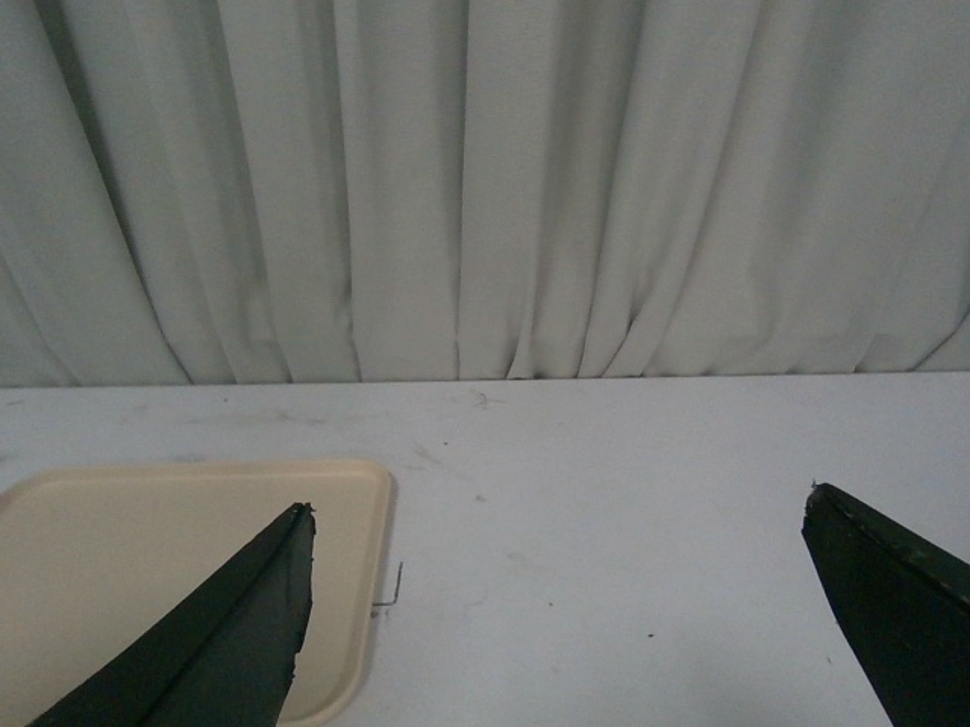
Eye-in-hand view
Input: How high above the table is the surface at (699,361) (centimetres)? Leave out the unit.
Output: 2.1
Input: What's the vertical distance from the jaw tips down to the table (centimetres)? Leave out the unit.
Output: 26.1
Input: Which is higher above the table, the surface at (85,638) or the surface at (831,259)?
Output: surface at (831,259)
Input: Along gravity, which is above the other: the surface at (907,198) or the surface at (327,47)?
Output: surface at (327,47)
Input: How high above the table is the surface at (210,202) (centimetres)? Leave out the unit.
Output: 20.2
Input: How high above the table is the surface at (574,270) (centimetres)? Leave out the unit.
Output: 12.9
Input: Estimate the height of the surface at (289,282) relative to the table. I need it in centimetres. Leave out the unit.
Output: 12.7
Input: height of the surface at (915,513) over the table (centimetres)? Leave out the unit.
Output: 0.0
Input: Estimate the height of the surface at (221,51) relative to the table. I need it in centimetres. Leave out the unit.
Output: 31.2
